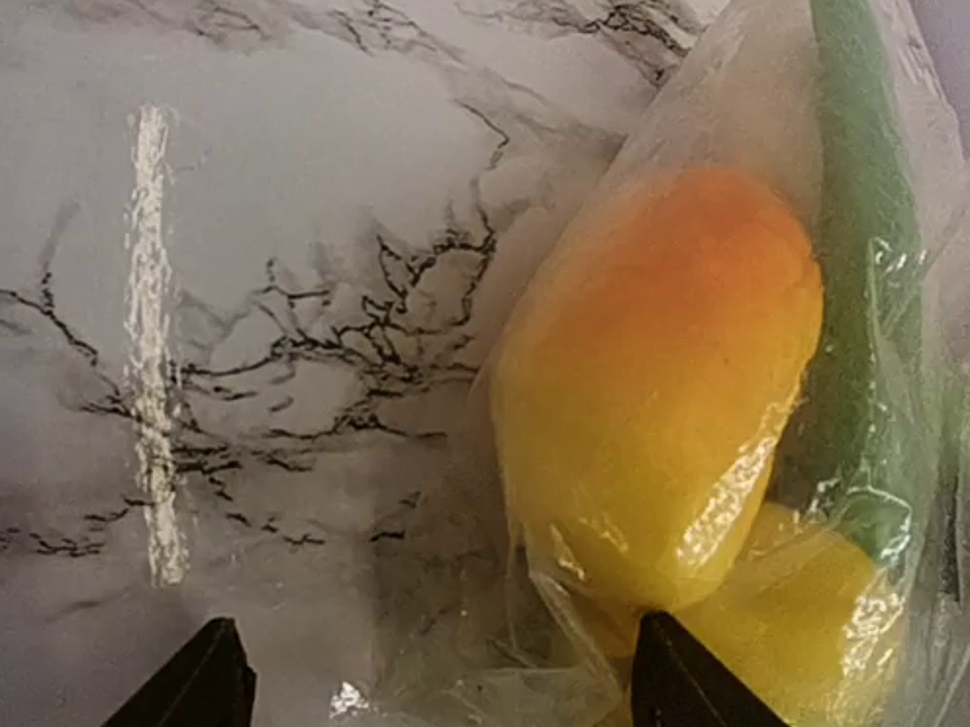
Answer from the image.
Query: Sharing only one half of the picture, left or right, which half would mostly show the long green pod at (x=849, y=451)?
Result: Right.
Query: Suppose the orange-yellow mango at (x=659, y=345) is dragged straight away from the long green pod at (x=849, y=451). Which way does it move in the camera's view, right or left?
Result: Left.
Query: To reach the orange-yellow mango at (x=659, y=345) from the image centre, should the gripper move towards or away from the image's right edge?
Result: Towards.
